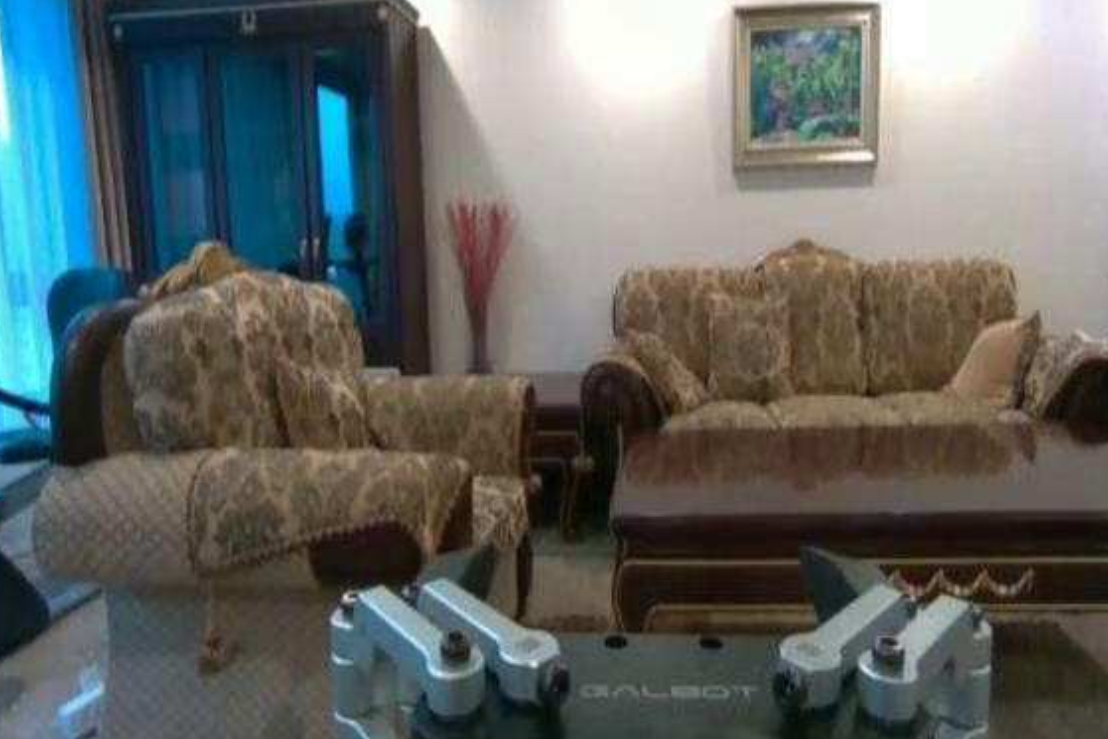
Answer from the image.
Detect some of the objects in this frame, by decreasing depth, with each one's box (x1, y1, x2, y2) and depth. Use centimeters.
1. red decorative branch vase: [447, 201, 514, 373], 362.6 cm
2. gold framed painting: [735, 4, 880, 169], 352.9 cm
3. beige throw pillow: [709, 292, 794, 403], 319.4 cm
4. beige throw pillow: [945, 312, 1040, 405], 293.1 cm
5. dark wooden side table: [524, 371, 594, 540], 292.0 cm
6. beige throw pillow: [625, 332, 711, 413], 290.1 cm
7. beige throw pillow: [276, 358, 369, 449], 193.5 cm

